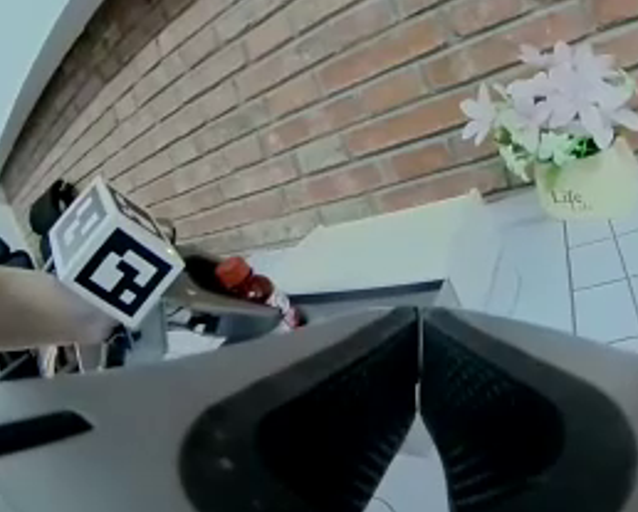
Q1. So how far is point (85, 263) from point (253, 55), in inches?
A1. 20.3 in.

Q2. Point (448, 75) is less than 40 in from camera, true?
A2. Yes.

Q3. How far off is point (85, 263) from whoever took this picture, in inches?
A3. 10.3 in.

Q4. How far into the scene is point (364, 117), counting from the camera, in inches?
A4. 22.4 in.

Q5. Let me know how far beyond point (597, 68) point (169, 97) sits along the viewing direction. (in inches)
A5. 22.0 in.

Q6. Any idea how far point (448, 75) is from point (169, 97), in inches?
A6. 25.5 in.

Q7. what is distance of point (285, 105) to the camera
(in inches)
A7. 25.3 in.

